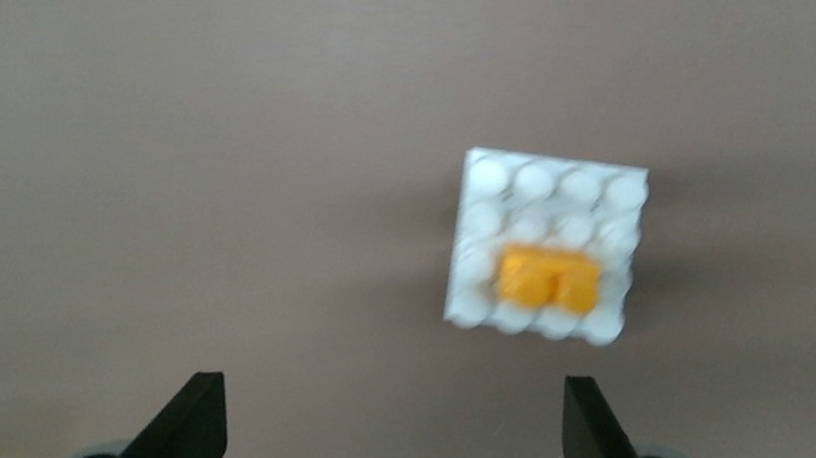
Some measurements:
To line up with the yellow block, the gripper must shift right.
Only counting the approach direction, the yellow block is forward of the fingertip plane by 20.4 cm.
